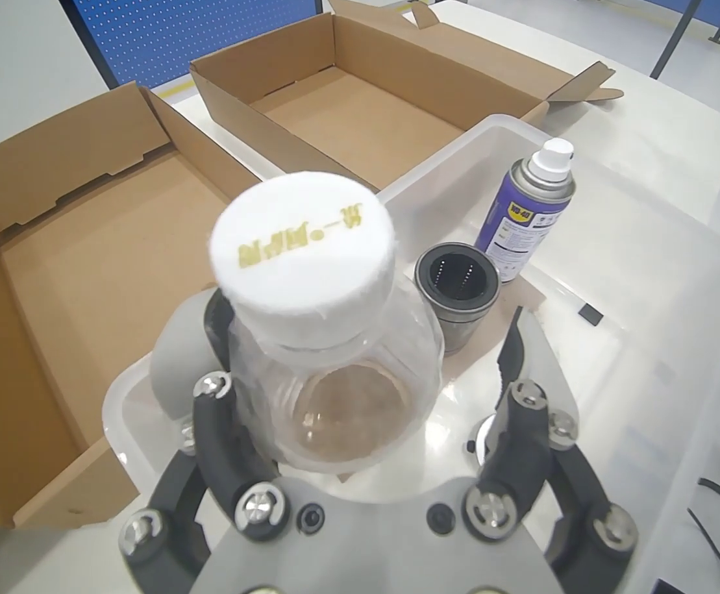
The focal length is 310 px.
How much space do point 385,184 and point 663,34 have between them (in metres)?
4.376

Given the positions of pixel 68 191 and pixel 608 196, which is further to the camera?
pixel 68 191

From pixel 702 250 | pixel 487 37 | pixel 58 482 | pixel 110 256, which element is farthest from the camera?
pixel 487 37

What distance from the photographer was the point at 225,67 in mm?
359

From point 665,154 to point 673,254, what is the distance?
296 mm

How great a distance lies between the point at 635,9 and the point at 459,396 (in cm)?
508.4

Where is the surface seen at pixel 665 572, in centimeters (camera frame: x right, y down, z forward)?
(18.7, 17.0, 15.8)

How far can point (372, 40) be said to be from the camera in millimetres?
387

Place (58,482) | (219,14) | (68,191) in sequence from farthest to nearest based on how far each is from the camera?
(219,14)
(68,191)
(58,482)

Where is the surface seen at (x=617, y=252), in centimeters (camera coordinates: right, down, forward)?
(18.9, -3.3, 21.4)

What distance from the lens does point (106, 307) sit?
25.5 centimetres

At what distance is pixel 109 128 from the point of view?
0.307m

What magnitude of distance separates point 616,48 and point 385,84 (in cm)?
330.7

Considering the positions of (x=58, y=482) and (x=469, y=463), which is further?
(x=469, y=463)

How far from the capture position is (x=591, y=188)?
199 millimetres

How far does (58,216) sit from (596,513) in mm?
453

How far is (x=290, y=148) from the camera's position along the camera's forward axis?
28.5cm

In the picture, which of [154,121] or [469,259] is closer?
[469,259]

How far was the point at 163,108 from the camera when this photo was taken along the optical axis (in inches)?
11.85

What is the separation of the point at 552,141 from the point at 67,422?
0.365 m

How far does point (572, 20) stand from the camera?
8.406 ft

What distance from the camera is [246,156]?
0.353 metres

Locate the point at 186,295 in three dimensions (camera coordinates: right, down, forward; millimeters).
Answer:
(-144, -1, 260)
